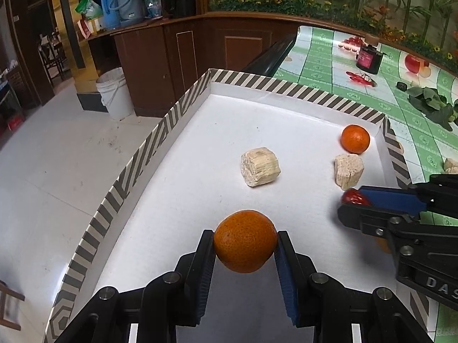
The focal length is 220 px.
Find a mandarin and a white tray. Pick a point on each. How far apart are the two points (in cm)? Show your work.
Mandarin: pixel (245, 240), depth ≈ 10.3 cm
White tray: pixel (264, 124), depth ≈ 23.0 cm
Gap in the image plane ≈ 9.5 cm
Depth gap = 23.0 - 10.3 = 12.7 cm
Total distance = √(gap in the image plane² + depth gap²) = √(9.5² + 12.7²) = 15.9 cm
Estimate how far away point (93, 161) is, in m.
1.26
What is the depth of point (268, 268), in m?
0.14
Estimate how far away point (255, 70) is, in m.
0.33
